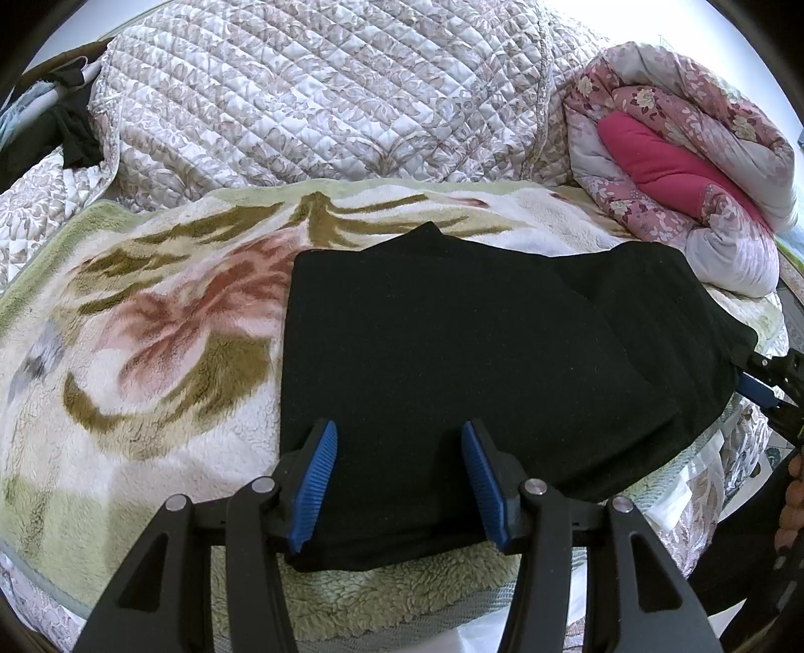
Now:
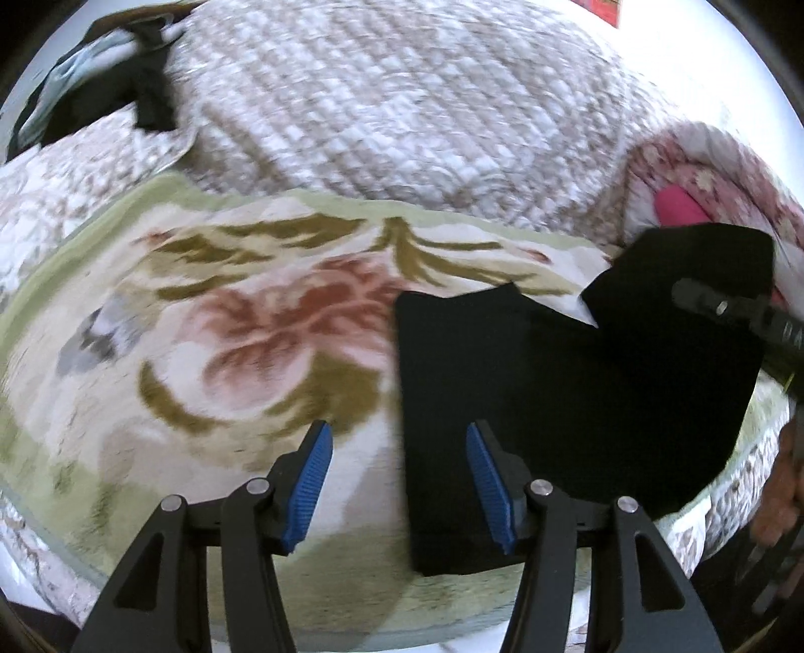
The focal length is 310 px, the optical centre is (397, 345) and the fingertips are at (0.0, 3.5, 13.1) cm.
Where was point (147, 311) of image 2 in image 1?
[70, 327]
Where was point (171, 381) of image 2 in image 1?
[90, 387]
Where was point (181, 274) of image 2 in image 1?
[102, 288]
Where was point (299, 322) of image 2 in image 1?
[202, 308]
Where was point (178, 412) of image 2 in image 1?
[94, 415]
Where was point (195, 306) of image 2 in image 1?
[113, 314]
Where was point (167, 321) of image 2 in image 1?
[88, 333]
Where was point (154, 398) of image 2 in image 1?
[74, 405]
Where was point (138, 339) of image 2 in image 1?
[63, 354]
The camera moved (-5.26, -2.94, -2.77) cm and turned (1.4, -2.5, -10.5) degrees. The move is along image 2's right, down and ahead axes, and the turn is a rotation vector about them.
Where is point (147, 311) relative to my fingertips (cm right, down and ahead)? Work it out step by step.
In image 1: (70, 327)
Lens distortion: too large to triangulate
Depth ≈ 17.6 cm
Right of the camera ≈ -18.8 cm
Down from the camera ≈ -2.6 cm
From the fingertips = (right, down, depth) - fingertips = (-18.8, -2.6, 17.6) - (0.0, 3.5, 13.1) = (-18.8, -6.1, 4.5) cm
Between the fingers? no
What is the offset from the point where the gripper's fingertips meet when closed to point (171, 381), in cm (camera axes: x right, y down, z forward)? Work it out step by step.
In image 1: (90, 387)
Lens distortion: too large to triangulate
Depth ≈ 16.3 cm
Right of the camera ≈ -14.8 cm
Down from the camera ≈ 2.4 cm
From the fingertips = (right, down, depth) - fingertips = (-14.8, 2.4, 16.3) - (0.0, 3.5, 13.1) = (-14.8, -1.1, 3.2) cm
Between the fingers? no
